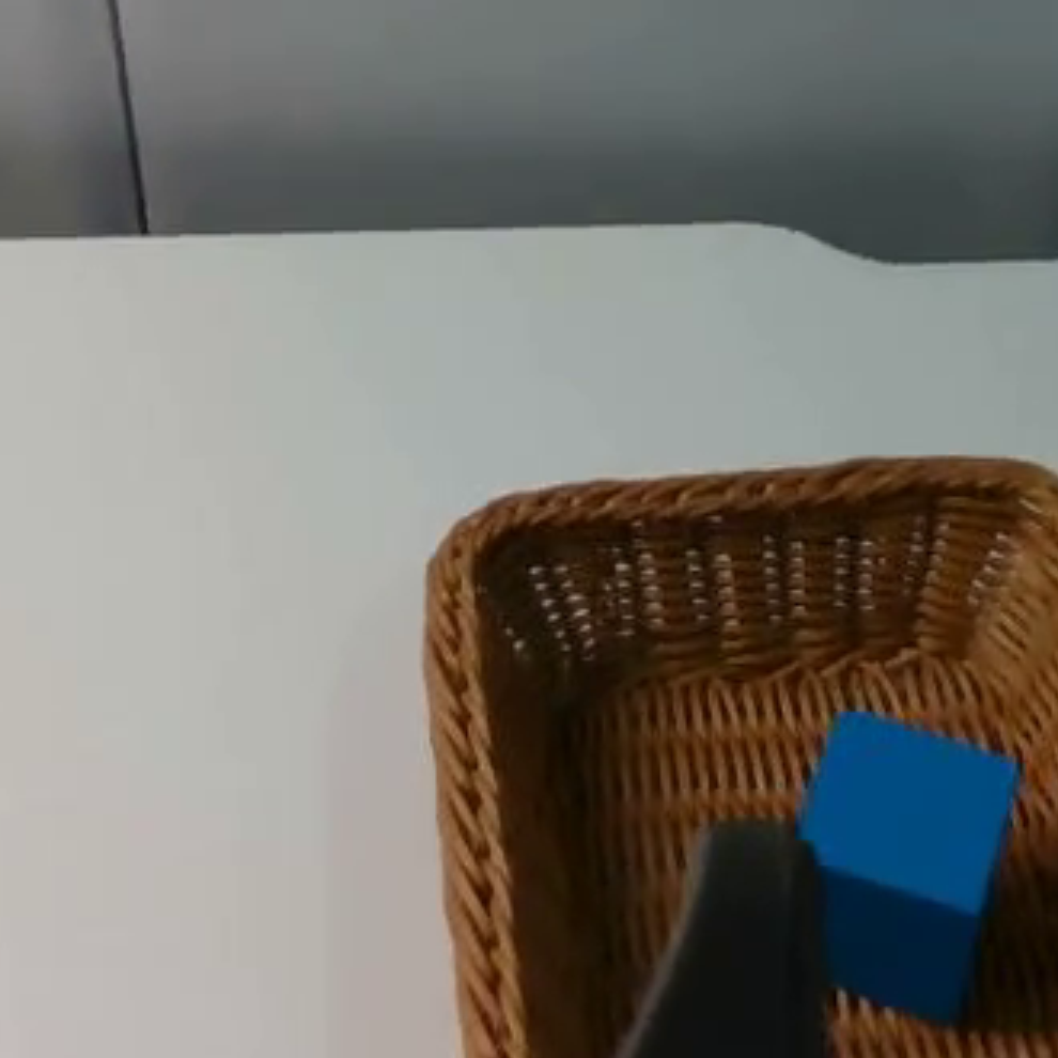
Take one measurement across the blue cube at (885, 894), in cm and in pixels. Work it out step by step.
True size: about 6.8 cm
Opposite edges: (860, 995), (926, 734)
Apparent size = sqrt((926 - 860)^2 + (995 - 734)^2) = 269 px
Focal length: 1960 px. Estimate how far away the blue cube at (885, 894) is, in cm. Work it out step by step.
Depth = focal length * true size / apparent size = 1960 * 6.8 / 269 = 49.5 cm
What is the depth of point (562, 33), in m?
0.764
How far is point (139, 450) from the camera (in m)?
0.663
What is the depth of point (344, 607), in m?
0.614
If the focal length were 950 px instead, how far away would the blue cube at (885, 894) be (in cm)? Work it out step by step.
Depth = focal length * true size / apparent size = 950 * 6.8 / 269 = 24.0 cm
